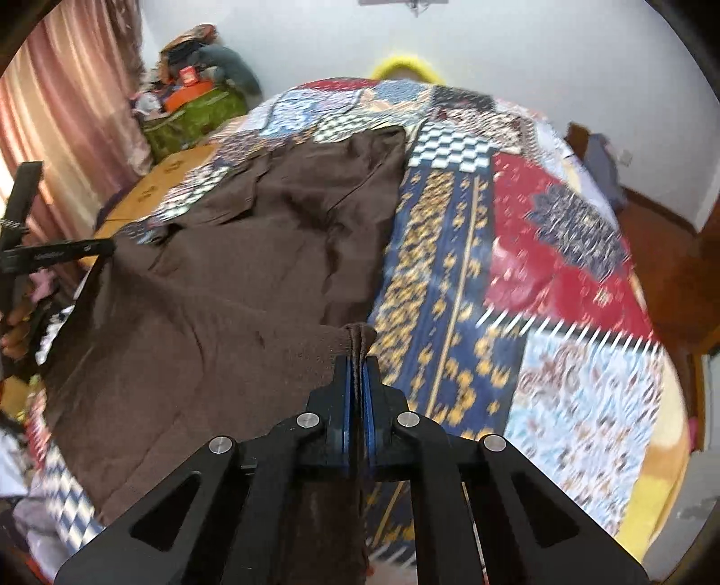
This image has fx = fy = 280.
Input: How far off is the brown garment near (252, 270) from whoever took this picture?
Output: Looks like 7.9 inches.
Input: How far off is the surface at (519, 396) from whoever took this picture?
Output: Looks like 5.0 inches.
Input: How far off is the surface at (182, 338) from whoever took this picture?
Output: Looks like 6.6 inches.
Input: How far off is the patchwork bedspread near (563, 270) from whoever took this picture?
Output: Looks like 6.0 inches.
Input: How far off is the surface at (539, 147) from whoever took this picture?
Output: Looks like 14.1 inches.
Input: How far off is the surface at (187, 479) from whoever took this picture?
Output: Looks like 1.9 inches.
